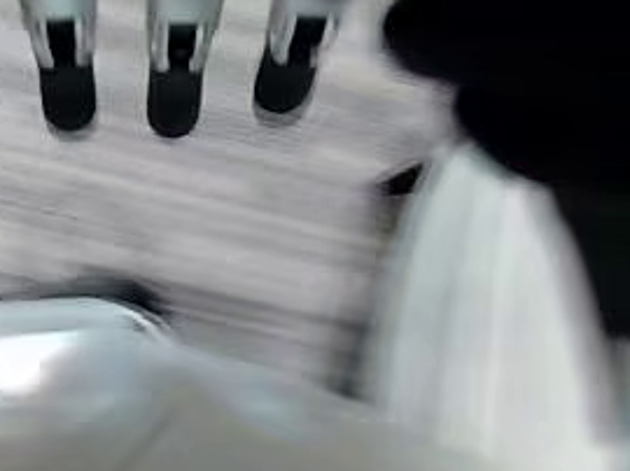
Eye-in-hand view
[request] Would the surface at [157, 227] be more than 100 cm from the camera in this shot?
[reply] Nope.
[request] How far off is the surface at [481, 155] from the surface at [89, 31]? Round it.
[reply] 12 cm.
[request] How far off is the surface at [481, 155] from whoever took this picture? Round it.
[reply] 9 cm.
[request] If I'm looking through this camera, how far away is the surface at [73, 103]? Round it.
[reply] 19 cm.
[request] How far is the surface at [89, 31] from where the picture was taken? Round it.
[reply] 17 cm.
[request] Please compare the surface at [54, 61] and the surface at [45, 280] and say which is nearer to the camera.
[reply] The surface at [54, 61].
[request] i need the depth for the surface at [24, 180]
Round it.
[reply] 56 cm.
